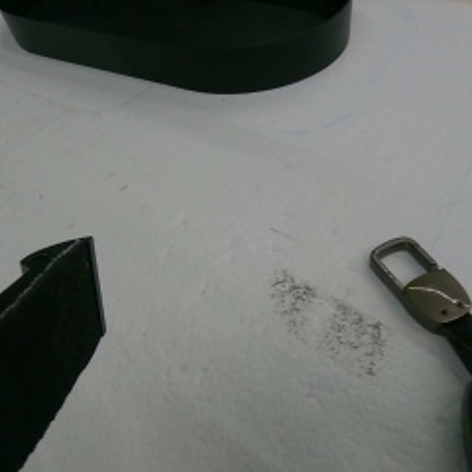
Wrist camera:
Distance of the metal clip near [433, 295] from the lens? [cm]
15.7
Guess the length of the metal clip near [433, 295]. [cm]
4.1
